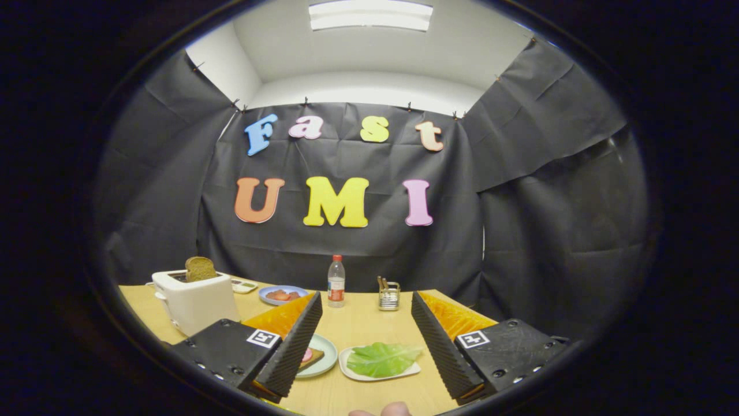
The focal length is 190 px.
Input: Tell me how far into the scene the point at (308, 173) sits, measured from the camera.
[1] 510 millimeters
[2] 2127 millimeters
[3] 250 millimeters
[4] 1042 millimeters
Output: 4
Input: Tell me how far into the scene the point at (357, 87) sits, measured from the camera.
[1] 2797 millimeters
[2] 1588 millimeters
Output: 2
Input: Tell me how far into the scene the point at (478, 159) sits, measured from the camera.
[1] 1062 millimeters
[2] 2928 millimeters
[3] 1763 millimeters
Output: 1
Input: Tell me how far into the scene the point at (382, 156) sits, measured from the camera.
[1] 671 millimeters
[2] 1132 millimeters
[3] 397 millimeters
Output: 2
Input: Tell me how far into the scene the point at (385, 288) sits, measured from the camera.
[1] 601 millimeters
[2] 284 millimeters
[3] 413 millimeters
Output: 1
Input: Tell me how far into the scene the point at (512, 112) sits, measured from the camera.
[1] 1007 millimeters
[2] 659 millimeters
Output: 2
